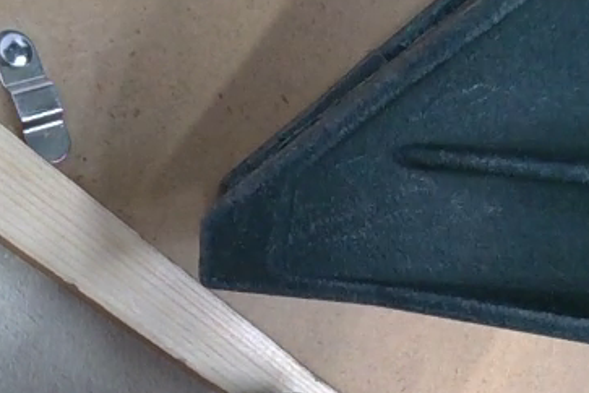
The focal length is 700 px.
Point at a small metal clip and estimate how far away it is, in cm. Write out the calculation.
Position in the image: (33, 91)
Edge pixels: (7, 32), (60, 161)
Size in pixels = sqrt((60 - 7)**2 + (161 - 32)**2) = 139 px
Actual size ~ 2.3 cm
Depth = focal length * actual size / size in pixels = 700 * 2.3 / 139 = 11.6 cm
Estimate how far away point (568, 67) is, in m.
0.099
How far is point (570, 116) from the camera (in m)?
0.101
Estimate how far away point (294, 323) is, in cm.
15.9
